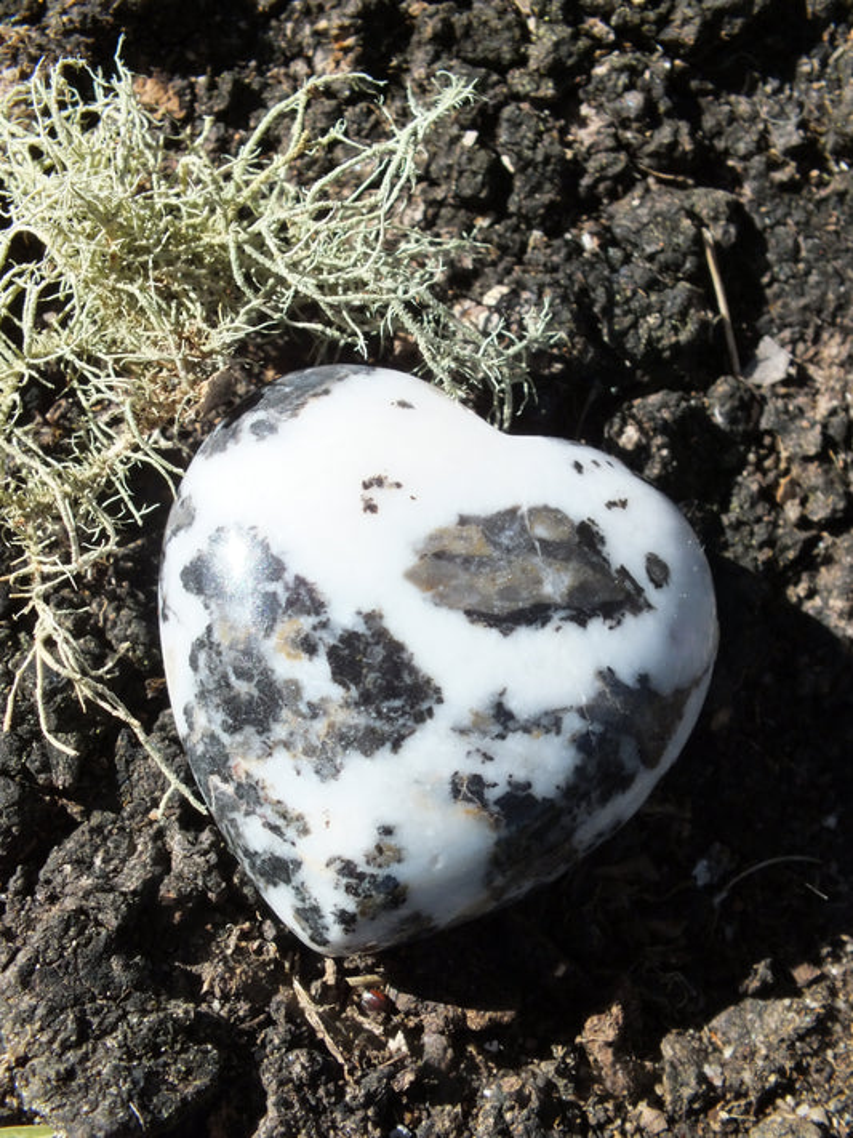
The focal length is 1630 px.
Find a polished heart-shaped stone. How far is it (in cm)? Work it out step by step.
Location: (420, 650)
Endpoints: (271, 386), (554, 876)
Span in pixels = sqrt((554 - 271)^2 + (876 - 386)^2) = 566 px
Physical span: about 6.1 cm
Distance = focal length * physical span / span in pixels = 1630 * 6.1 / 566 = 17.6 cm
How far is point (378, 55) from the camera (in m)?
0.22
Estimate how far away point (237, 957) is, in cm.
19.1
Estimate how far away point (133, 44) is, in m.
0.22
